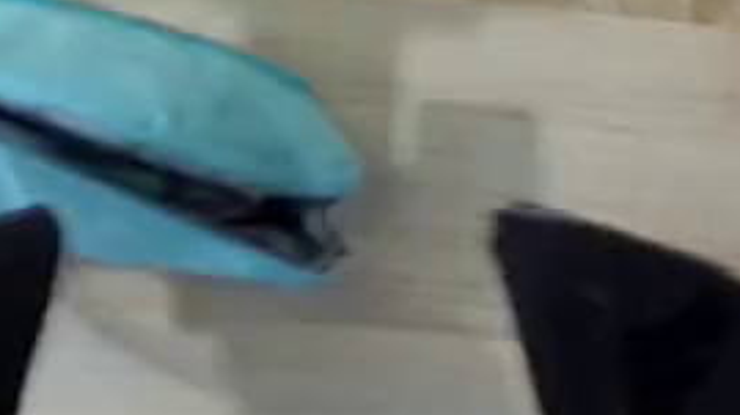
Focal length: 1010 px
Operator: At what distance from the camera does the bag at pixel [23, 119] appear?
(A) 0.296m (B) 0.187m (C) 0.468m
Robot: A
Operator: Looking at this photo, what's the depth of the spot at pixel [543, 163]?
(A) 0.788m (B) 0.413m
Robot: B
Operator: What depth would a depth sensor at the camera report for the spot at pixel [504, 169]?
(A) 0.411m (B) 0.763m (C) 0.221m
Robot: A
Operator: From where the camera sits, does the spot at pixel [290, 147] lie nearer than the spot at pixel [254, 17]?
(A) No (B) Yes
Robot: B
